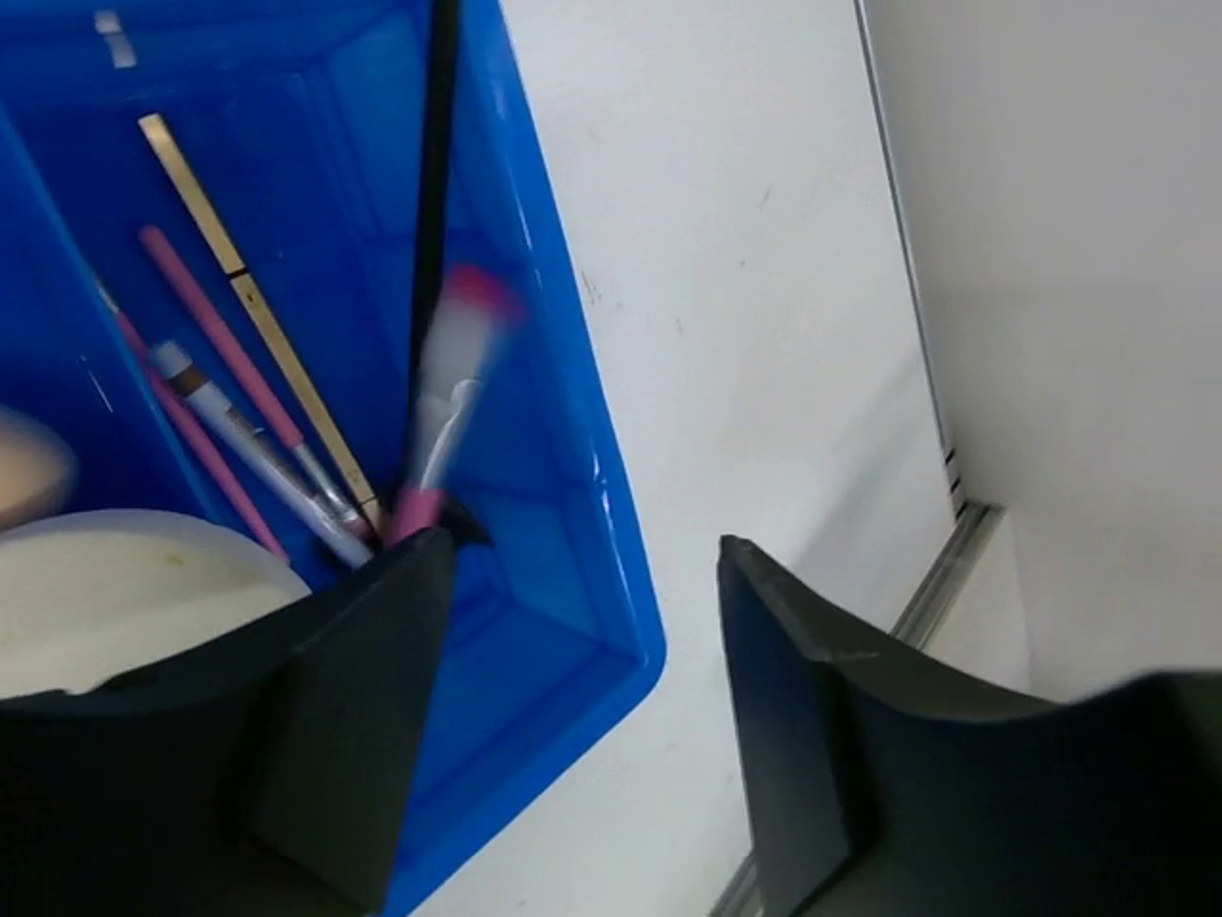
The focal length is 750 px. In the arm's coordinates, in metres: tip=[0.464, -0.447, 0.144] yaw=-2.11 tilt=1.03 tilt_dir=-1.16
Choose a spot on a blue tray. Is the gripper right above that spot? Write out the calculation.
Blue tray: at (291, 100)
Going straight down, the gripper lands at: (349, 490)
Gap right in the picture ≈ -0.014 m
Gap up in the picture ≈ 0.108 m
Picture right, in the arm's axes = (cos(yaw), sin(yaw)) = (cos(-2.11), sin(-2.11)) = (-0.513, -0.858)
Picture up, in the arm's axes = (-sin(yaw), cos(yaw)) = (0.858, -0.513)
Move = gap right × picture right + gap up × picture up = -0.014 × (-0.513, -0.858) + 0.108 × (0.858, -0.513) = (0.100, -0.043) m
New position = tip + move = (0.464, -0.447) + (0.100, -0.043) = (0.564, -0.490) m
Distance to move = √(0.100² + (-0.043)²) = 0.109 m
Lined up (within 0.02 m)? 0.109 ≥ 0.02, so no
